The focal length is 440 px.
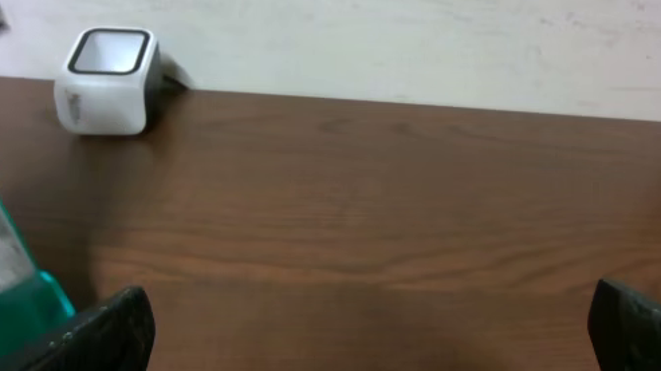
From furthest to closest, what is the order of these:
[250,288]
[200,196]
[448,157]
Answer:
[448,157], [200,196], [250,288]

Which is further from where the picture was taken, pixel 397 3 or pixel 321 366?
pixel 397 3

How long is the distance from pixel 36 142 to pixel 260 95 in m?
0.270

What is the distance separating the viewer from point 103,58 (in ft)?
1.644

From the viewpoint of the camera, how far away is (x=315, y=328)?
0.299 metres

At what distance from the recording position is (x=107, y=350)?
82 mm

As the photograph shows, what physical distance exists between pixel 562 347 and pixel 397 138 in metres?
0.311

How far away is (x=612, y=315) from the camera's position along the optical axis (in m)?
0.084

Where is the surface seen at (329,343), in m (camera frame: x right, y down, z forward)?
(0.000, 0.103, 0.290)

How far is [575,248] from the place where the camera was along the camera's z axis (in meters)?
0.380

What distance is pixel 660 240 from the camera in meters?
0.394

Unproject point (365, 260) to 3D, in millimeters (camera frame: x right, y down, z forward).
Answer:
(29, 61, 358)

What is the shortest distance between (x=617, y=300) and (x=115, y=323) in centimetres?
9.6

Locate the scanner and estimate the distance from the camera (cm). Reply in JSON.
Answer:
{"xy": [107, 60], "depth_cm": 50.0}

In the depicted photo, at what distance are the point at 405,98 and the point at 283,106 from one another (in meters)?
0.177

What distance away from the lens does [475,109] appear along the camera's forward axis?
24.94 inches

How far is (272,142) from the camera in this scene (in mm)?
513

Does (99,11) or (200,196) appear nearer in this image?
(200,196)
